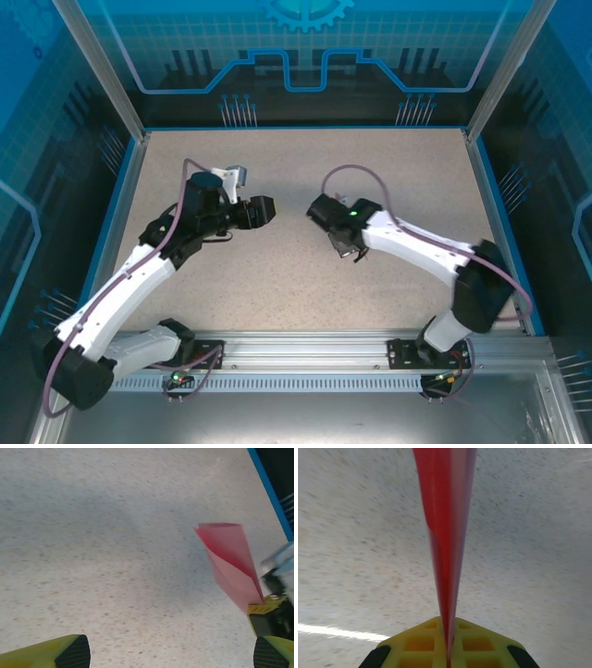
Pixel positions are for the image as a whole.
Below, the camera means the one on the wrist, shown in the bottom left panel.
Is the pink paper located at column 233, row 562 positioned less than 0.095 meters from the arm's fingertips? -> no
